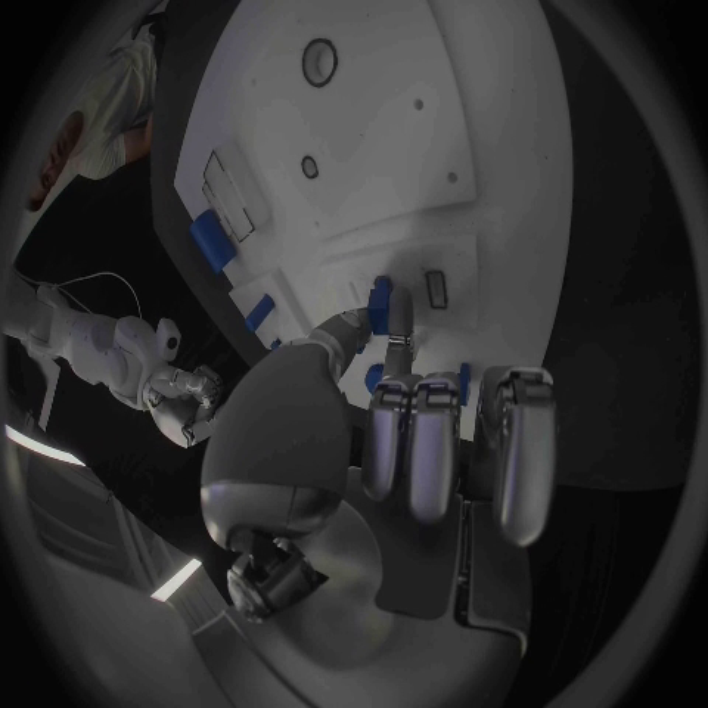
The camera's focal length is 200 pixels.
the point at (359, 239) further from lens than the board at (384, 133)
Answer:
Yes
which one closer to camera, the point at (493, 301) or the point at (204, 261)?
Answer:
point at (493, 301)
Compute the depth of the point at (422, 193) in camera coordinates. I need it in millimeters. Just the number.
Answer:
82
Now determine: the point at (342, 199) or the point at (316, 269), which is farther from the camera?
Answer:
point at (316, 269)
